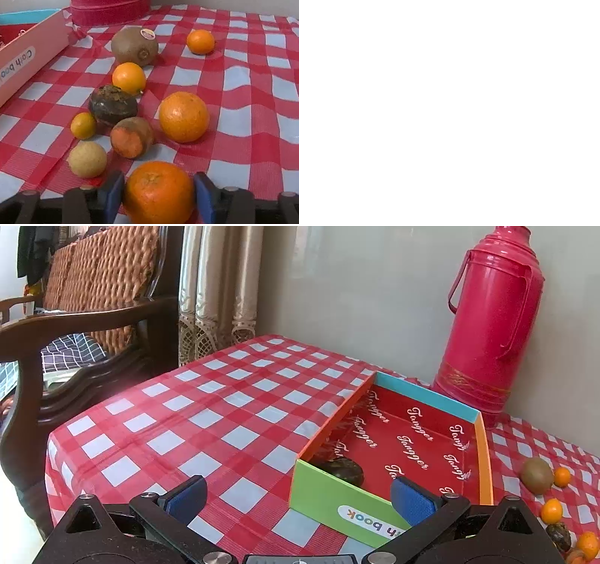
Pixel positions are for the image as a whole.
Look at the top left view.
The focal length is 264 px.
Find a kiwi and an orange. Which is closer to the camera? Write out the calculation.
Kiwi: pixel (135, 47), depth: about 28.8 cm
Orange: pixel (159, 195), depth: about 13.6 cm
Comparison: 13.6 < 28.8
Closer to the camera: orange
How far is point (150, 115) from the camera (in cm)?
23.6
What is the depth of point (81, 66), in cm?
32.5
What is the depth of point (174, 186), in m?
0.139
